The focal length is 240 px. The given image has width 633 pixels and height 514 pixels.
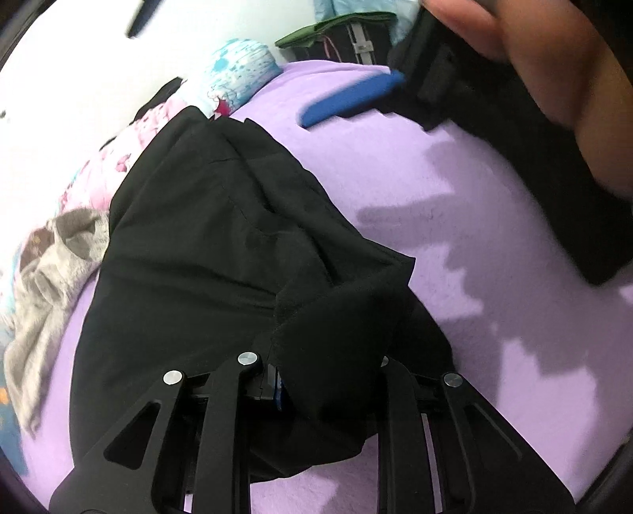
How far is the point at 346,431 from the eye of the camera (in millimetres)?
73

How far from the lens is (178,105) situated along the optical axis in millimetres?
597

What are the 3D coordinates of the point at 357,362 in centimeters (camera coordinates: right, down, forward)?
(1.5, 3.4, 7.6)

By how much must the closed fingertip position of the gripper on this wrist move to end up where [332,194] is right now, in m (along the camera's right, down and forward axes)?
(0.021, -0.100, 0.106)

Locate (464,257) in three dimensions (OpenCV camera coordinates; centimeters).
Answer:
(10.5, -0.2, 14.7)

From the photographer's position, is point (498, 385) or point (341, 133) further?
point (341, 133)

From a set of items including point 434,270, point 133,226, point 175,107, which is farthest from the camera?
point 175,107

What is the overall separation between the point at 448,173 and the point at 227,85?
719 mm

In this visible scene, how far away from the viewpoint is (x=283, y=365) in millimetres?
77

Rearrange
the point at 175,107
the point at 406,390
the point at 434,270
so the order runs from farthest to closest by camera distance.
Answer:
the point at 175,107
the point at 434,270
the point at 406,390

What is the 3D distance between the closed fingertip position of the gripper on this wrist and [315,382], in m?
0.058

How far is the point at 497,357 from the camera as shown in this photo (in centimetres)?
10.4

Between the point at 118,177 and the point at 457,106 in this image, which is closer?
the point at 457,106

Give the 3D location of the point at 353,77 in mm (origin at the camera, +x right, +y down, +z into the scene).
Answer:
(87, -386, 408)

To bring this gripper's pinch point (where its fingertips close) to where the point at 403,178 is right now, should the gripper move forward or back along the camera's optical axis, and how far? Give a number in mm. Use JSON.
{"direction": "forward", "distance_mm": 77}

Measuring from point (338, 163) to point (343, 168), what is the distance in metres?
0.015

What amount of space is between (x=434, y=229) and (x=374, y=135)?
0.155 metres

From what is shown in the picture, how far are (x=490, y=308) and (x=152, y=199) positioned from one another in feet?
0.863

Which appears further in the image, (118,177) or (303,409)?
(118,177)

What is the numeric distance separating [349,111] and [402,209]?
0.110m

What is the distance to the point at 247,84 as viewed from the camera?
607 mm

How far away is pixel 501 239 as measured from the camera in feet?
0.460

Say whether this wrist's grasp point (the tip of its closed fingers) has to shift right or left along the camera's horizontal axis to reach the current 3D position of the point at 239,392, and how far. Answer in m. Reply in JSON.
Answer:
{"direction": "left", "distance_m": 0.022}

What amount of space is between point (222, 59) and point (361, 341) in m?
0.885

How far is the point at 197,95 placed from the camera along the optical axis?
0.586 meters

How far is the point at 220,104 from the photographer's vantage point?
1.986ft

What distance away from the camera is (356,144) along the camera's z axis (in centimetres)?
26.6
